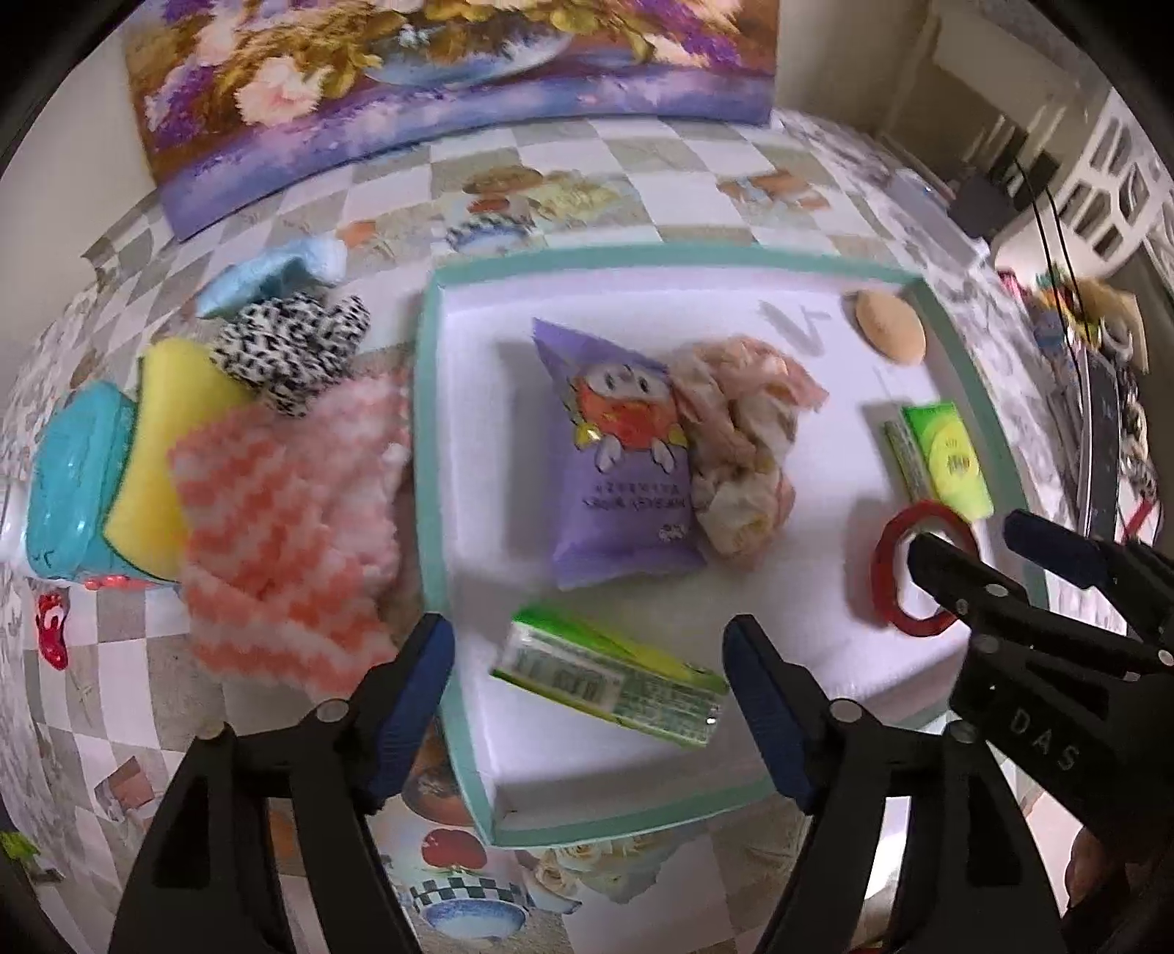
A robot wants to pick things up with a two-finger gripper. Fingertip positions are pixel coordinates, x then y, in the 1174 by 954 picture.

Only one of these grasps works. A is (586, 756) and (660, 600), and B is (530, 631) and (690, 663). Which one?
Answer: A

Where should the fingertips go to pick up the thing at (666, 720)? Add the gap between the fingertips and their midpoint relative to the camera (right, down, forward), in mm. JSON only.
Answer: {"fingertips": [[581, 736], [634, 608]], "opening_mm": 46, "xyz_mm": [8, 55, 139]}

